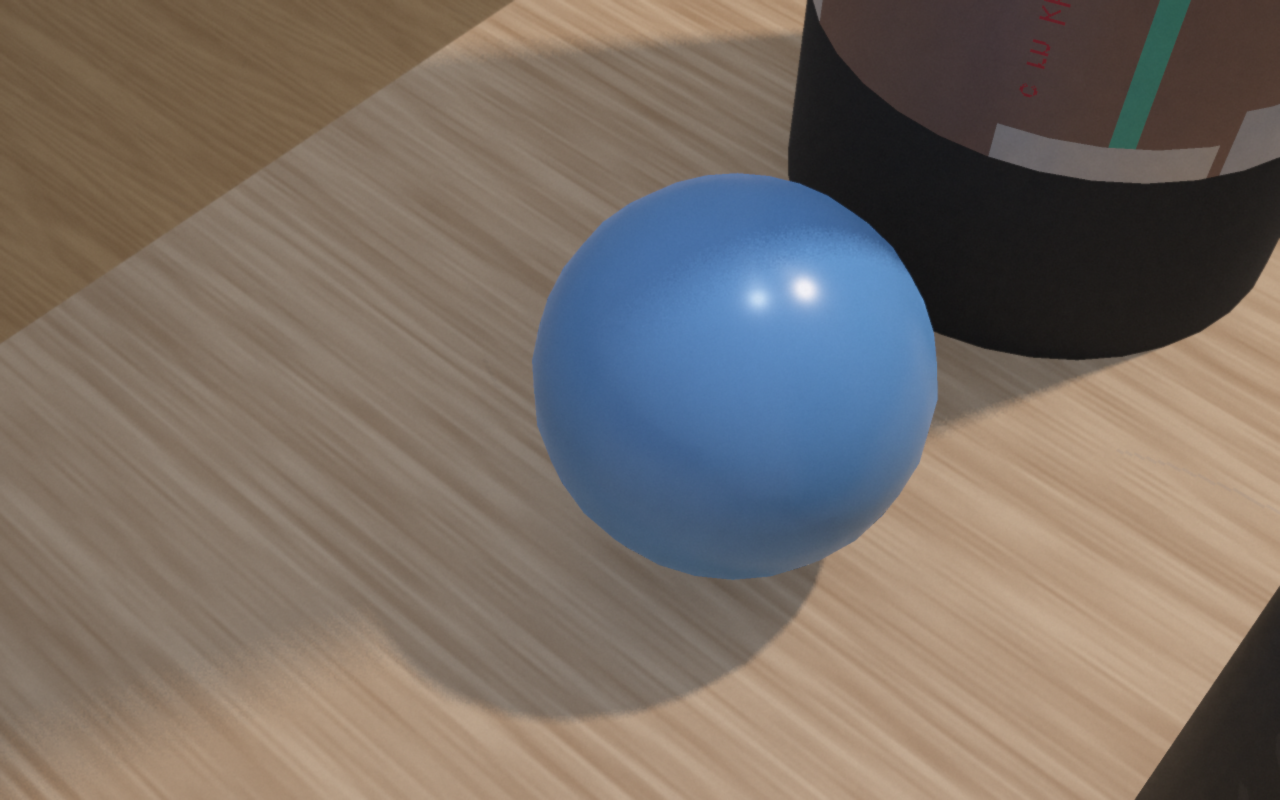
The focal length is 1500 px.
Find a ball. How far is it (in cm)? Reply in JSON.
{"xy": [735, 376], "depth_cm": 18.1}
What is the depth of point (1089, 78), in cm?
20.3
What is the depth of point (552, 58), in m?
0.293
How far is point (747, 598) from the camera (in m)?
0.219
